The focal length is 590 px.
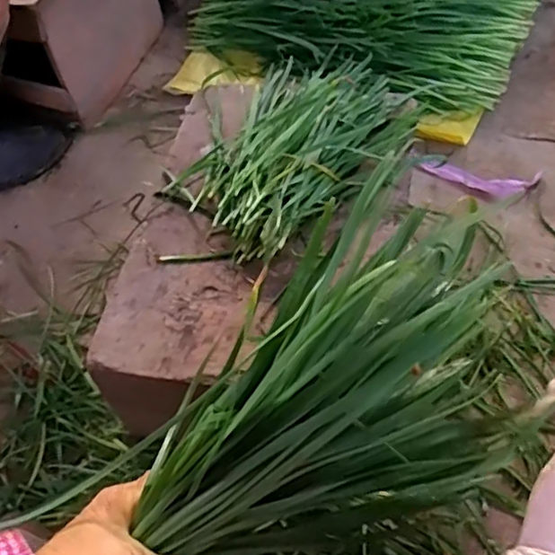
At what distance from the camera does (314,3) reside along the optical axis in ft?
3.505

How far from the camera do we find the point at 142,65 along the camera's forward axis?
118.1 centimetres

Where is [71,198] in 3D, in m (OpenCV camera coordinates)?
(-0.346, -0.133, 0.983)

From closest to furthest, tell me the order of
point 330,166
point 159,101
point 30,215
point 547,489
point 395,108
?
point 547,489 → point 330,166 → point 395,108 → point 30,215 → point 159,101

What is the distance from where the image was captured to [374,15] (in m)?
1.048

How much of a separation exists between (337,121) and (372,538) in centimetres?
47.4

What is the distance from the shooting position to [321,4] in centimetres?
106.7

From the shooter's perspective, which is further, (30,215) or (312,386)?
(30,215)

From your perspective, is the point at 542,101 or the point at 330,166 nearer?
the point at 330,166

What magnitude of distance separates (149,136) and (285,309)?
31.95 inches

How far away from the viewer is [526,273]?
82.7 centimetres

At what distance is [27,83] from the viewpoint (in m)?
0.943

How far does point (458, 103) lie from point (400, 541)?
0.714m

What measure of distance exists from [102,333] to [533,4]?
0.947 meters

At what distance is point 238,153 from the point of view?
66.7 cm

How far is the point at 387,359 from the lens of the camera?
320 mm

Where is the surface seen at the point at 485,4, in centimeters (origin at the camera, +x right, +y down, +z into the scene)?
(37.3, -48.8, 105.1)

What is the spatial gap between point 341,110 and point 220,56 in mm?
561

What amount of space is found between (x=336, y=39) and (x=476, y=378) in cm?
65.8

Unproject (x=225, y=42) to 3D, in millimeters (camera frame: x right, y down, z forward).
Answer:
(-103, -467, 1166)

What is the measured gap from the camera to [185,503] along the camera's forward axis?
32.9 centimetres

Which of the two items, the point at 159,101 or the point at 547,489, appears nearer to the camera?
the point at 547,489

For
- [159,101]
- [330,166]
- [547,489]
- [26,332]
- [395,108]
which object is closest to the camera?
[547,489]
